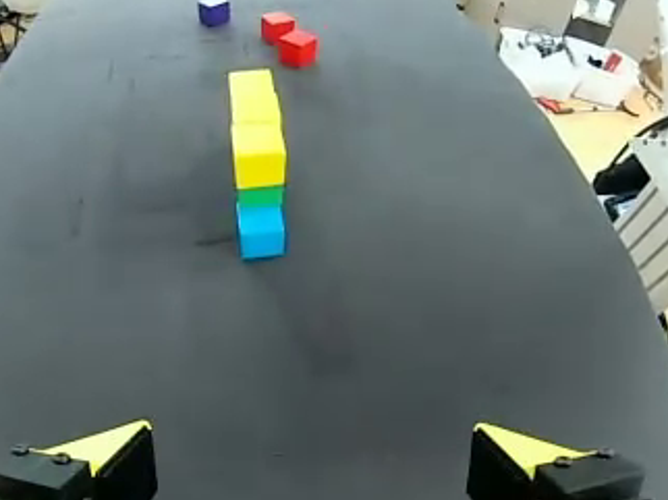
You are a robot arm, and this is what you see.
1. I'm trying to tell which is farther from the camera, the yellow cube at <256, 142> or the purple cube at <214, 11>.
The purple cube
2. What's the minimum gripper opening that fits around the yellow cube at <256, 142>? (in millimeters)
31 mm
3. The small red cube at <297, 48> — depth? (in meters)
0.430 m
